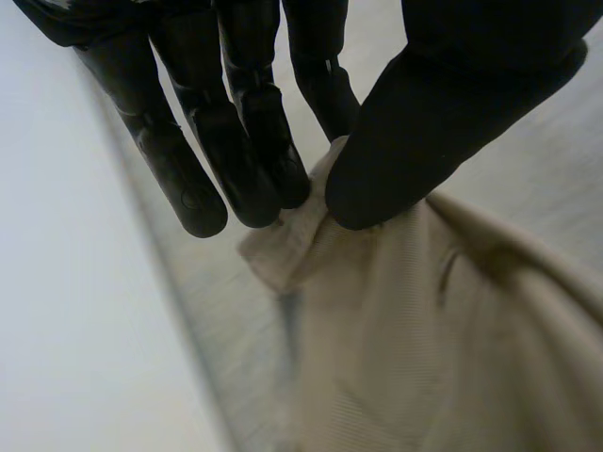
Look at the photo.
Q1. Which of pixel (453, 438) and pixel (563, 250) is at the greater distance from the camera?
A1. pixel (563, 250)

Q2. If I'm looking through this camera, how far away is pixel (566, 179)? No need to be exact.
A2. 19 inches

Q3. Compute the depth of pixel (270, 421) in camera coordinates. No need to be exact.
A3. 20 inches

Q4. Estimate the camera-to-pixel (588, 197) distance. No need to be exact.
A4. 18 inches

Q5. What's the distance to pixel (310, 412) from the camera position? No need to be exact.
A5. 19 inches

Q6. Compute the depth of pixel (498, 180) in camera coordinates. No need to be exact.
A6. 20 inches

